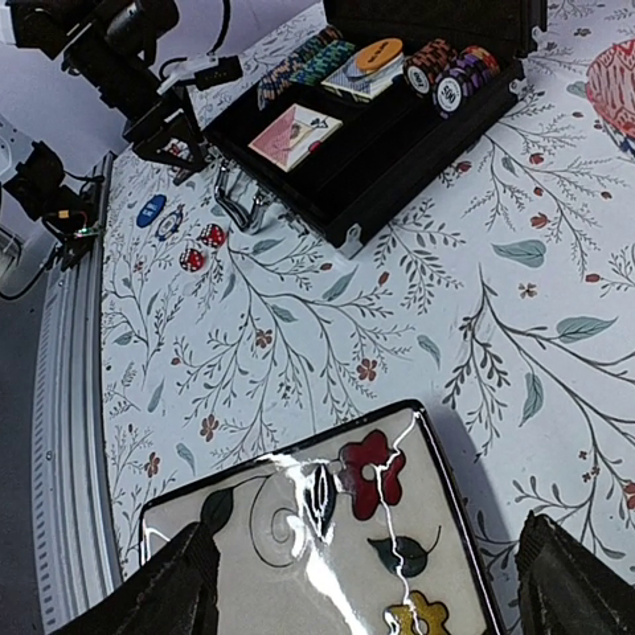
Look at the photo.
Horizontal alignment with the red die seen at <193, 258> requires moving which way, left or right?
left

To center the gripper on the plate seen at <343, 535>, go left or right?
left

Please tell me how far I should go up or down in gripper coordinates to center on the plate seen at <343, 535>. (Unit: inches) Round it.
down 4

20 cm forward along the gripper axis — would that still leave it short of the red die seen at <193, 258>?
Yep

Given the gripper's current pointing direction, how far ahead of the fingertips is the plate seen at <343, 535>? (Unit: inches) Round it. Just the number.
3

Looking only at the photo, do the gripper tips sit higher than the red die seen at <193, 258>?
Nope

